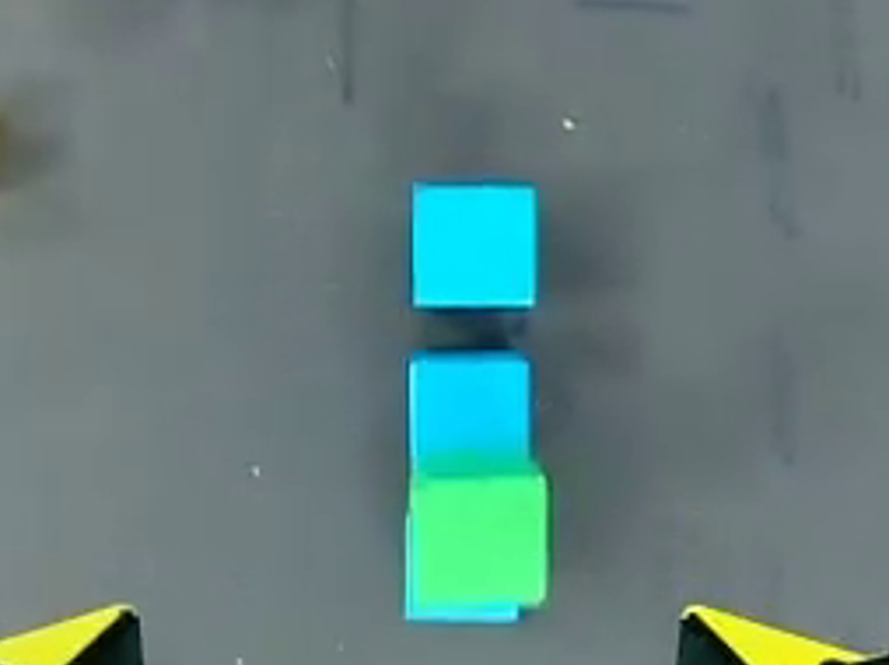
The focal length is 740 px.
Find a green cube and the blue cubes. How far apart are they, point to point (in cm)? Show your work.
Green cube: pixel (481, 533), depth ~ 15.5 cm
Blue cubes: pixel (481, 239), depth ~ 18.1 cm
Difference across the image ~ 6.7 cm
Depth difference = 18.1 - 15.5 = 2.6 cm
Total distance = sqrt(difference across the image**2 + depth difference**2) = sqrt(6.7**2 + 2.6**2) = 7.2 cm
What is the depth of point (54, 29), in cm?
20.5
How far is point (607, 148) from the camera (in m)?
0.207
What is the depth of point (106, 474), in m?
0.216
